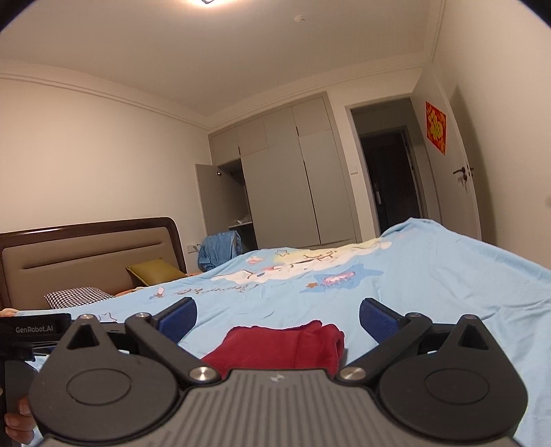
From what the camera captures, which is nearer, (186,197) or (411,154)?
(186,197)

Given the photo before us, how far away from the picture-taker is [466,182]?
171.1cm

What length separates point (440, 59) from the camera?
1850 mm

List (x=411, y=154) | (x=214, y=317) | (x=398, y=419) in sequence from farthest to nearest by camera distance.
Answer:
(x=411, y=154) → (x=214, y=317) → (x=398, y=419)

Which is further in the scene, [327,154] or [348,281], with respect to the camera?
[327,154]

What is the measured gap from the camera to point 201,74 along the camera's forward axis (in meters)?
2.358

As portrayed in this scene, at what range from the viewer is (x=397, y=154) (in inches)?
154.90

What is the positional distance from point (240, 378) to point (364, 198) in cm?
296.8

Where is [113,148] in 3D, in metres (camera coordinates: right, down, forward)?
(-1.636, -0.904, 2.016)

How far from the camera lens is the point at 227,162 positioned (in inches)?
135.37

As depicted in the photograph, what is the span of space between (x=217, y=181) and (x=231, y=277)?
251.9 centimetres

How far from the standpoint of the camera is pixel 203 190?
10.691 feet

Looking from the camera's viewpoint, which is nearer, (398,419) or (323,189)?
(398,419)

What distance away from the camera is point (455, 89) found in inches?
72.74

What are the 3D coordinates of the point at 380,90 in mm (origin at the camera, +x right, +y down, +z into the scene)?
(1235, -1817, 2545)

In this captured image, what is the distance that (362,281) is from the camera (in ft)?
2.411

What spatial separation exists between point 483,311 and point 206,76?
3144mm

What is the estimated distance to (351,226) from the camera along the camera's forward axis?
289.0 cm

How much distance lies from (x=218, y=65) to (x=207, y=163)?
1.447 meters

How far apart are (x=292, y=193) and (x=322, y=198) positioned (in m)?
0.379

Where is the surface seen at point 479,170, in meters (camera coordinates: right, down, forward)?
(2.007, -0.692, 1.901)

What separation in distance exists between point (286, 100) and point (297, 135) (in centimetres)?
53.5

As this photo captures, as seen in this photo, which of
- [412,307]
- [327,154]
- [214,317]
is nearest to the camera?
[412,307]
